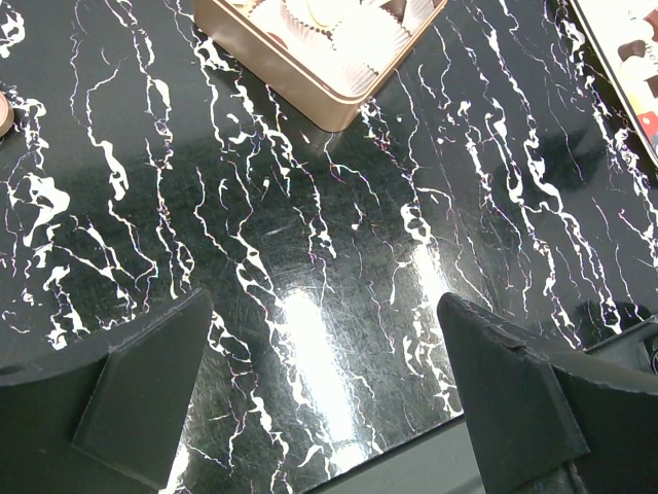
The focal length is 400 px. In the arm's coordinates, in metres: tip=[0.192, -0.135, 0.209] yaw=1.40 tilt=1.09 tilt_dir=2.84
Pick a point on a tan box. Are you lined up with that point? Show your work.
Tan box: pixel (332, 110)
Going straight down, the gripper lands at: (268, 321)
Gap right in the image ≈ 0.043 m
Gap up in the image ≈ 0.181 m
Image right, in the arm's axes = (cos(yaw), sin(yaw)) = (cos(1.40), sin(1.40)) = (0.170, 0.985)
Image up, in the arm's axes = (-sin(yaw), cos(yaw)) = (-0.985, 0.170)
Move = gap right · image right + gap up · image up = 0.043 · (0.170, 0.985) + 0.181 · (-0.985, 0.170) = (-0.171, 0.073) m
Target = tip + move = (0.192, -0.135) + (-0.171, 0.073) = (0.021, -0.062) m
Length of the move = √((-0.171)² + 0.073²) = 0.186 m
Lined up (within 0.02 m)? 0.186 ≥ 0.02, so no
